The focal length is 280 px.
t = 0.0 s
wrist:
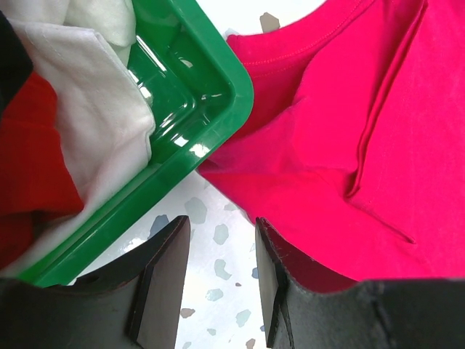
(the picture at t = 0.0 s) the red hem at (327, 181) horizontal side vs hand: right
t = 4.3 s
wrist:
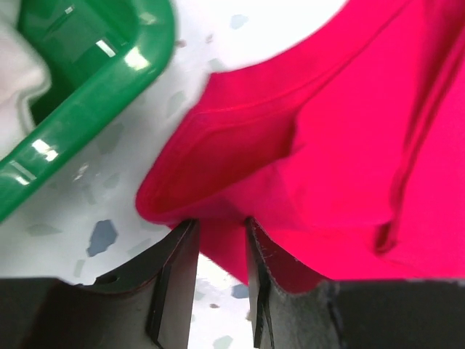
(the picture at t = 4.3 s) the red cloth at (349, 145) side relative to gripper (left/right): right
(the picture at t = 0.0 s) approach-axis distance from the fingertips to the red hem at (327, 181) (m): 0.07
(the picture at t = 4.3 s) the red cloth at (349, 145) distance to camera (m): 0.16
